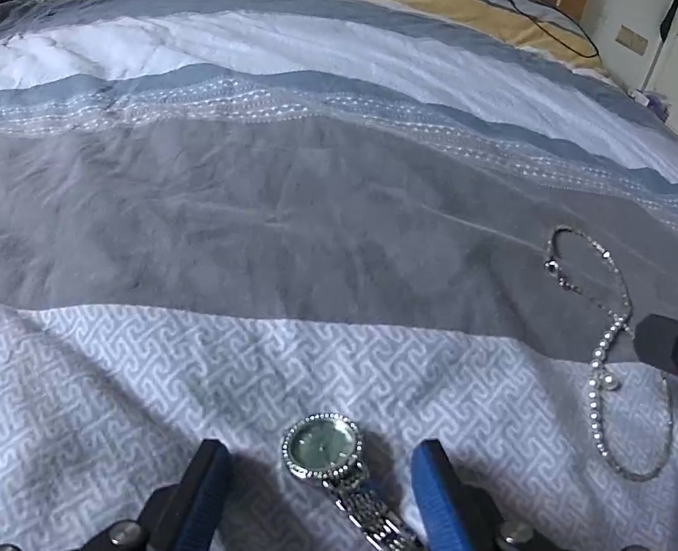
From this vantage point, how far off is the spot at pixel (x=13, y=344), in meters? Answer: 0.116 meters
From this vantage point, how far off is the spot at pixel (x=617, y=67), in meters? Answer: 1.461 meters
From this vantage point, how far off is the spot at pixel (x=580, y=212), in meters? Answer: 0.257 meters
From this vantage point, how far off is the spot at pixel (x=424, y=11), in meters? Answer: 0.921 meters
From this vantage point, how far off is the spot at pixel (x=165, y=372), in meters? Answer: 0.124 meters
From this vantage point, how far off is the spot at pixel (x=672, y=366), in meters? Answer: 0.120 meters
